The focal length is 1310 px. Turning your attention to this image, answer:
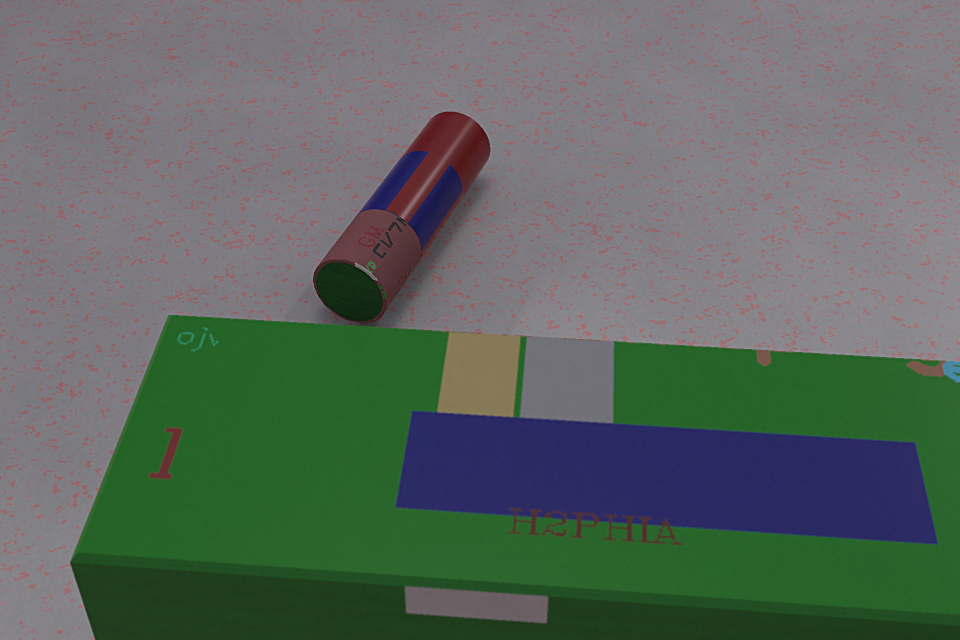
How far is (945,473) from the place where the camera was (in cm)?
15.1

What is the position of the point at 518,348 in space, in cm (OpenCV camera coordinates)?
(0.5, 0.4, 16.7)

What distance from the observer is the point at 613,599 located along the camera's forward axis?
5.46 inches

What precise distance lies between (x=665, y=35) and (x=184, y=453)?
28.1 centimetres

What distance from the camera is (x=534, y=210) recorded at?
33.2 centimetres

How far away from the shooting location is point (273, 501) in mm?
148

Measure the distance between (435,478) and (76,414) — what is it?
0.15 metres

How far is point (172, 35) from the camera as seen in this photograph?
1.303 feet

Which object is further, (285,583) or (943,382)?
(943,382)

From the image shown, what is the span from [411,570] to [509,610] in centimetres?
1.1

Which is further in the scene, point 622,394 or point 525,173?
point 525,173

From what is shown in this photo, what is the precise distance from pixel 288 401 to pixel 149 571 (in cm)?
2.8

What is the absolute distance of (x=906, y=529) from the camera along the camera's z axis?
145 millimetres

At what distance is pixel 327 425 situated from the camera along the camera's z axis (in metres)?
0.16

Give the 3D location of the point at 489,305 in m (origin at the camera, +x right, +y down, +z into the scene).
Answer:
(0.002, -0.003, 0.304)

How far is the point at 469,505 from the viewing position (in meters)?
0.15

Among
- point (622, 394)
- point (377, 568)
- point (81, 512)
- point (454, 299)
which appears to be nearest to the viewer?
point (377, 568)
